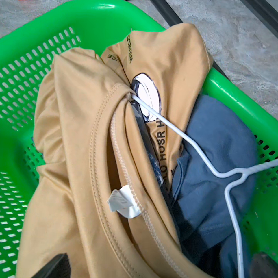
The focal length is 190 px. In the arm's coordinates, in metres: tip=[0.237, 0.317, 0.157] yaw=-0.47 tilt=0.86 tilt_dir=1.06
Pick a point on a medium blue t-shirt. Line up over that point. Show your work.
Medium blue t-shirt: pixel (213, 149)
Where the gripper would land: (154, 255)
Error right in the image ~ 0.052 m
Error up in the image ~ 0.080 m
Image right, in the arm's axes = (cos(yaw), sin(yaw)) = (cos(-0.47), sin(-0.47)) = (0.892, -0.453)
Image up, in the arm's axes = (-sin(yaw), cos(yaw)) = (0.453, 0.892)
Move = error right * image right + error up * image up = 0.052 * (0.892, -0.453) + 0.080 * (0.453, 0.892) = (0.083, 0.048) m
Target = tip + move = (0.237, 0.317) + (0.083, 0.048) = (0.320, 0.365) m
Distance to move = sqrt(0.083**2 + 0.048**2) = 0.096 m
Lined up already (within 0.02 m)? 0.096 >= 0.02, so no
